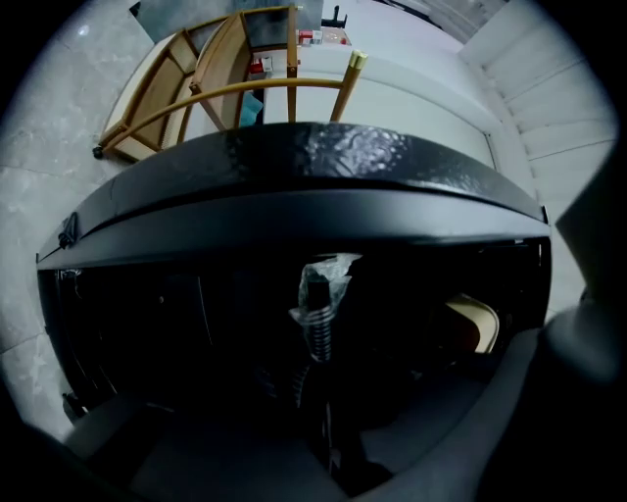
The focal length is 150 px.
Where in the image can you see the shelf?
(294, 218)

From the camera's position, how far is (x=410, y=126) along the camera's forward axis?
26.89 inches

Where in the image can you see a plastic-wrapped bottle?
(318,295)
